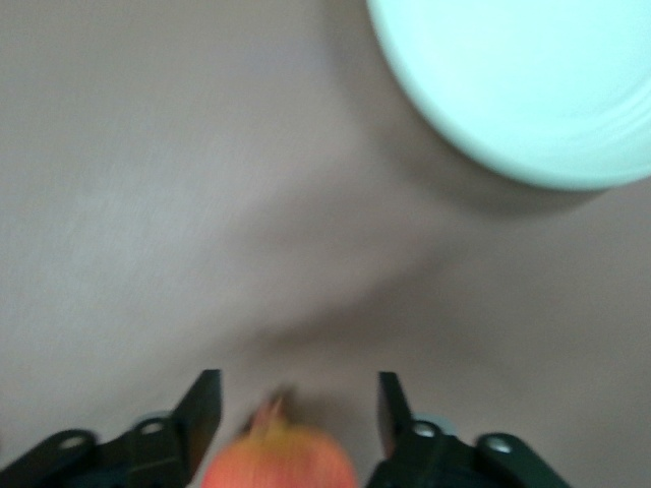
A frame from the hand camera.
- Tell me the distance from the viewpoint to the green plate at pixel (529, 92). Use a full sentence.
- The camera's distance to the green plate at pixel (529, 92) comes out to 21.2cm.
- I need to know which is nearer the camera, point (290, 192) or the apple at pixel (278, 460). Use a full sentence.
- For point (290, 192) versus the apple at pixel (278, 460), closer to the camera is the apple at pixel (278, 460).
- Give me the direct distance from the apple at pixel (278, 460) to the green plate at pixel (529, 92). Use a full sentence.
- The apple at pixel (278, 460) and the green plate at pixel (529, 92) sit about 21.9cm from each other.
- Let me know the depth of point (523, 148). Tell me briefly.
- The distance from the camera to point (523, 148) is 20.8cm.
- How far is it from point (422, 473) over to point (365, 388)? Tell me briefly.
- The real-world distance between point (422, 473) and point (365, 388) is approximately 13.7cm.
- Need to know the nearer one: point (279, 131) or point (422, 473). Use a full sentence.
- Between point (279, 131) and point (422, 473), the one more in the foreground is point (422, 473).
- Need depth of point (637, 272) from the camera. Tell me briefly.
- The estimated depth of point (637, 272) from the camera is 23.1cm.
- Estimate the distance between the camera and point (365, 388). Tell me briefly.
- The depth of point (365, 388) is 22.3cm.
